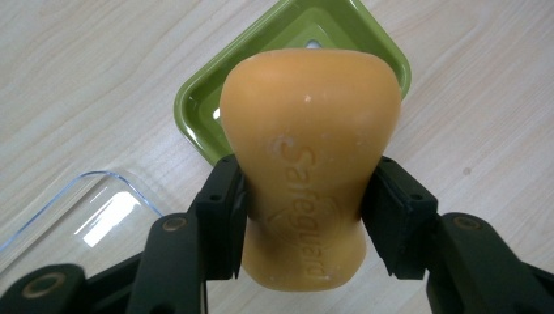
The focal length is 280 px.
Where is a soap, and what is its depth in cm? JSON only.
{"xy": [310, 165], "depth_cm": 7.5}
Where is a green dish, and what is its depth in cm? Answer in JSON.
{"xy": [197, 110], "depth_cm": 17.7}
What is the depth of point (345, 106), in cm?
6.9
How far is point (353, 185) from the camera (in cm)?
8.2
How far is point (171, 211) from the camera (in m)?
0.194
